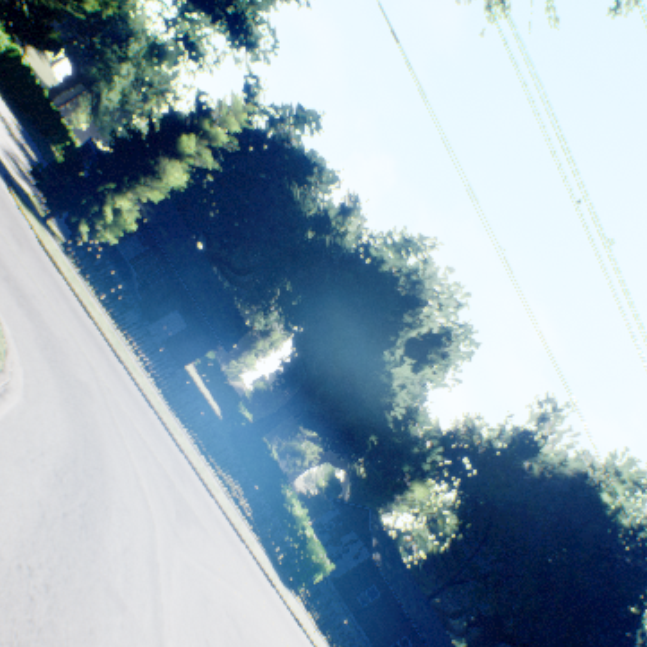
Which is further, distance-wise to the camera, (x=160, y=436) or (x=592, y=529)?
(x=592, y=529)

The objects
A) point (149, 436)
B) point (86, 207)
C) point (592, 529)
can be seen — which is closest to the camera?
point (149, 436)

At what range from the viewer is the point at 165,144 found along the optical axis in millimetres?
22999

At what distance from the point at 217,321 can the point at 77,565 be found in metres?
29.2

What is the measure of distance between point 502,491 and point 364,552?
27.1 metres

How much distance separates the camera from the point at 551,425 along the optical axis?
217 ft

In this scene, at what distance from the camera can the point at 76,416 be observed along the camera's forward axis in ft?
35.1

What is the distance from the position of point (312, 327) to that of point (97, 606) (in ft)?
116

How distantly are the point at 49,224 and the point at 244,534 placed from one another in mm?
14509

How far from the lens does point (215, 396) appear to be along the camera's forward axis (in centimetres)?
6559

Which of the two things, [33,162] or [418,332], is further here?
[418,332]

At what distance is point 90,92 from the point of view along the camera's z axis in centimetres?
8058

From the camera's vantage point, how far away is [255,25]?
52247 mm

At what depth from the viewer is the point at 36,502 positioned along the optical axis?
700 cm

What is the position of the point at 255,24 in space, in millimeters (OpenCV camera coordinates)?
(-5954, -25245, 52364)

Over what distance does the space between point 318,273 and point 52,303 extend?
33431 millimetres

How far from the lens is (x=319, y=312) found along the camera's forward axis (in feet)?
148

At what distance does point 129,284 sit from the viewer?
27.9m

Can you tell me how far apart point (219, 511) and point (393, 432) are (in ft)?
81.9

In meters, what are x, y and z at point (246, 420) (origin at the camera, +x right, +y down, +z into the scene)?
(-7.21, 9.25, 52.44)

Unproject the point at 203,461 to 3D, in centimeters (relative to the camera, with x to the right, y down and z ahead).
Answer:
(-491, 572, 2273)

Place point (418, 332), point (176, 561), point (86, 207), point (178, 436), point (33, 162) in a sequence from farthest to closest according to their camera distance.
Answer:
1. point (418, 332)
2. point (33, 162)
3. point (86, 207)
4. point (178, 436)
5. point (176, 561)

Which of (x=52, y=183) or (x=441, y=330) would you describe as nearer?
(x=52, y=183)
